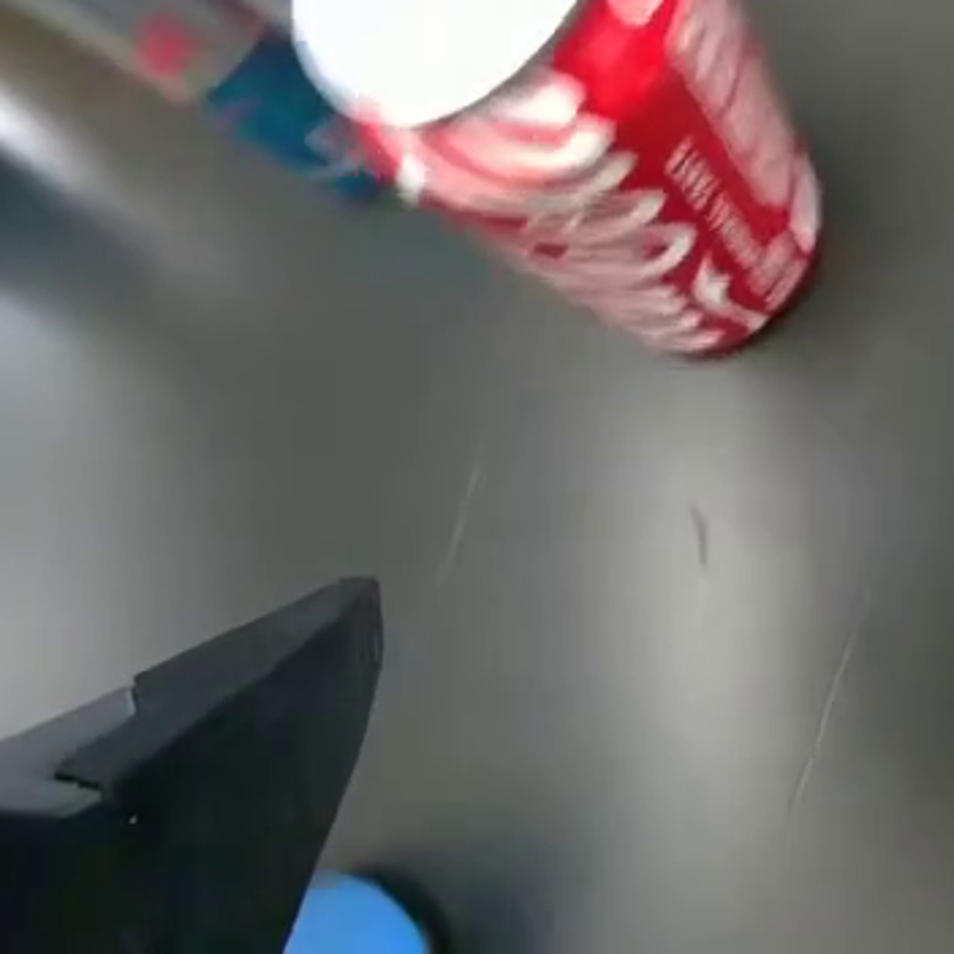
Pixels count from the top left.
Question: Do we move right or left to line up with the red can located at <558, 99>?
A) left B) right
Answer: A

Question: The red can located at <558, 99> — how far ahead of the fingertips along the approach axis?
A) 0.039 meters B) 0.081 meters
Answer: A

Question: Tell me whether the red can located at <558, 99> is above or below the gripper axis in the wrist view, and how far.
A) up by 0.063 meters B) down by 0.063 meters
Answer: A

